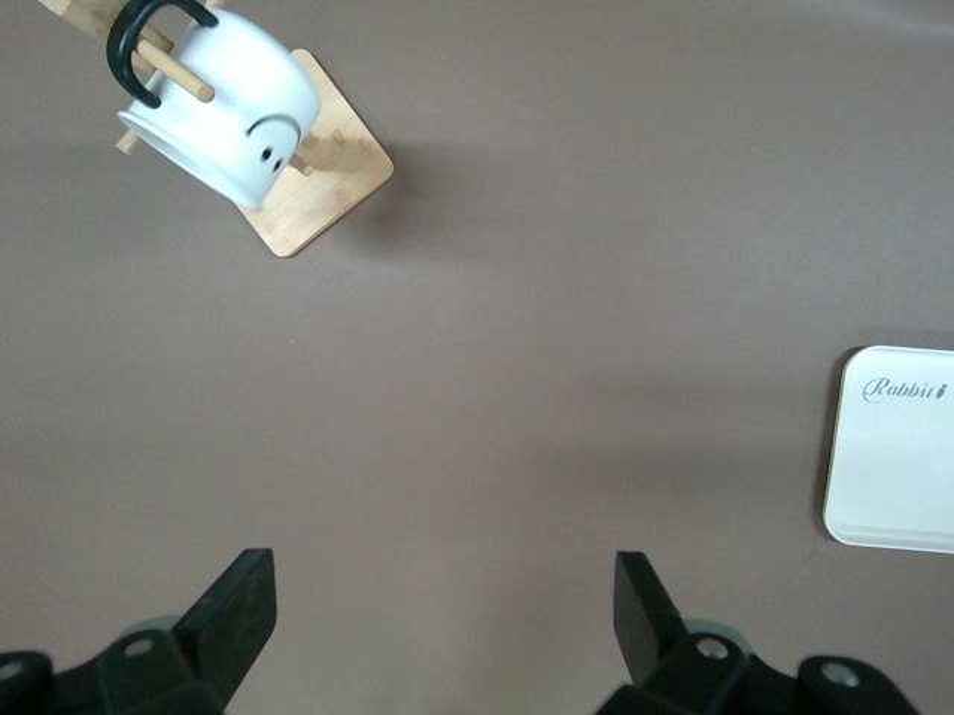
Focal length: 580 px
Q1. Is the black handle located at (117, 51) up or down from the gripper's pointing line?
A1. Up.

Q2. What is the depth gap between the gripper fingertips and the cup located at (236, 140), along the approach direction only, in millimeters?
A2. Roughly 183 millimeters.

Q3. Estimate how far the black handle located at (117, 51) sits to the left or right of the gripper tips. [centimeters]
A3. 18.2 centimeters to the left.

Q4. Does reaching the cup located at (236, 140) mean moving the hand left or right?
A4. Left.

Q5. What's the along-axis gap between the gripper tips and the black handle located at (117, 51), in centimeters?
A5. Roughly 15.6 centimeters.

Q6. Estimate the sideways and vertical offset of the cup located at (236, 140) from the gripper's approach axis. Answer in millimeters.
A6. 132 millimeters to the left / 176 millimeters up.

